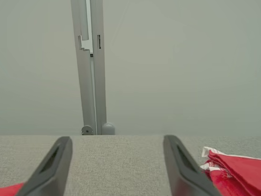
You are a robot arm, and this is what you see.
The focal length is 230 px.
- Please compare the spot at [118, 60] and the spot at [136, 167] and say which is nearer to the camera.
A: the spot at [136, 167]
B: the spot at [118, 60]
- A
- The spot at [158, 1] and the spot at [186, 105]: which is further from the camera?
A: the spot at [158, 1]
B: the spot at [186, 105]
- B
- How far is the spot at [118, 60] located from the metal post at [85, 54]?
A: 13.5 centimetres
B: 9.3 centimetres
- B
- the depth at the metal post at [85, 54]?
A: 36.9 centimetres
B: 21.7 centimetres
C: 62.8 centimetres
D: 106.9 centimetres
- C
